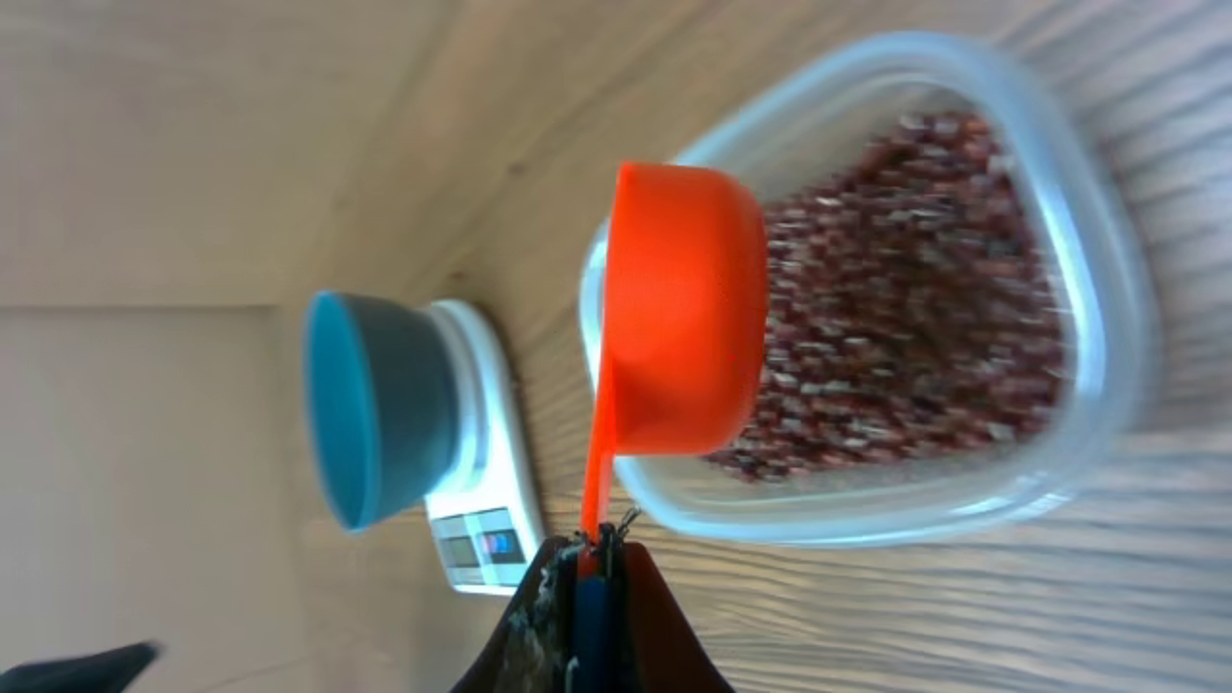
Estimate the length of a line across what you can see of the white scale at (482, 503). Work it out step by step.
Real size ≈ 21.4 cm
Edges: (440, 301), (499, 593)
Apparent size = √((499 − 440)² + (593 − 301)²) = 298 px
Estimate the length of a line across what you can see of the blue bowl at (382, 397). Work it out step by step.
Real size ≈ 13.8 cm
Edges: (362, 296), (401, 508)
Apparent size = √((401 − 362)² + (508 − 296)²) = 216 px
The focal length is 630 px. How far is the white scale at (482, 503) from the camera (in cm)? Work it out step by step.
Distance = focal length × real size ÷ apparent size = 630 × 21.4 ÷ 298 = 45.2 cm
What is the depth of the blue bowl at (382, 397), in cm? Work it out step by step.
Distance = focal length × real size ÷ apparent size = 630 × 13.8 ÷ 216 = 40.2 cm
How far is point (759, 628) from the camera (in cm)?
27.8
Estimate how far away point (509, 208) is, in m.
0.426
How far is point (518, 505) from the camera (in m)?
0.403
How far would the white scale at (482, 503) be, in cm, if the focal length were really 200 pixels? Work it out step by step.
Distance = focal length × real size ÷ apparent size = 200 × 21.4 ÷ 298 = 14.4 cm
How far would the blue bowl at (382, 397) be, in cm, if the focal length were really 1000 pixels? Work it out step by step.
Distance = focal length × real size ÷ apparent size = 1000 × 13.8 ÷ 216 = 63.9 cm
